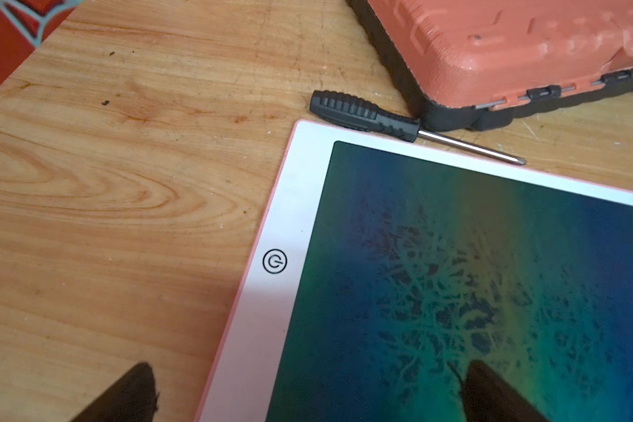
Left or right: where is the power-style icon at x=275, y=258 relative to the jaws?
left
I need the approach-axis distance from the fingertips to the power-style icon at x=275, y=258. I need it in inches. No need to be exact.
3 in
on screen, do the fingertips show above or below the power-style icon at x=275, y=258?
below
